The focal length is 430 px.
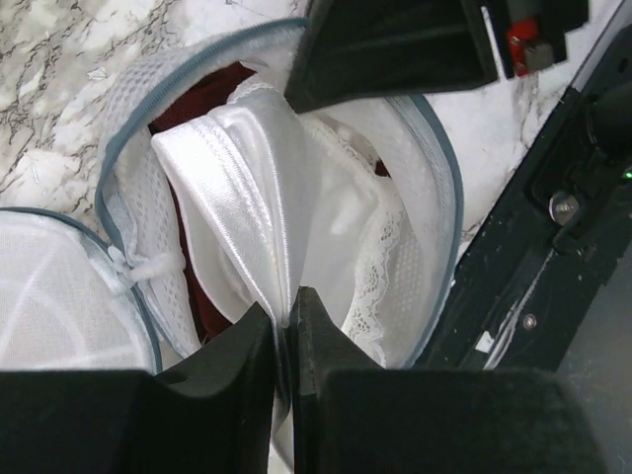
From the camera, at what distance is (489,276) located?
0.339 metres

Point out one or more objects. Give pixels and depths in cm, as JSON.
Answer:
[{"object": "laundry bag", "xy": [137, 109], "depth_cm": 15.3}, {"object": "white satin bra", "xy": [251, 188], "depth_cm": 12.8}]

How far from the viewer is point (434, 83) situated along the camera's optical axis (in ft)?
0.478

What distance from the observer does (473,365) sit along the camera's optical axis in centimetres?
33.0

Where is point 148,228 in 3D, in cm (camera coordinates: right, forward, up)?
(-7.3, 18.5, 0.4)

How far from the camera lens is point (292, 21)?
0.493ft

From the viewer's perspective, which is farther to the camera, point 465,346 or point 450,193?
point 465,346

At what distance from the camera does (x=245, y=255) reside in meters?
0.122

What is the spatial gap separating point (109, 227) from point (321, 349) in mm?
138

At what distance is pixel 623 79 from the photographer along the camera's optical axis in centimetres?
38.4

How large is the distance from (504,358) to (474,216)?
115mm

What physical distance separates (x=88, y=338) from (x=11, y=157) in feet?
0.398

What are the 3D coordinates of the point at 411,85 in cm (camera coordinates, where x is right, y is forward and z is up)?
(3.3, 14.9, 5.3)

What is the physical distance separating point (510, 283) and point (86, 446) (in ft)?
1.176

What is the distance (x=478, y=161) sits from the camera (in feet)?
1.115

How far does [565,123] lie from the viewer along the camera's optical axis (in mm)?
362

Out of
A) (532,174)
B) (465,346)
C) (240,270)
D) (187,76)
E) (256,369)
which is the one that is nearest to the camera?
(256,369)

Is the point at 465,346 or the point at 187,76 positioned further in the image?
the point at 465,346
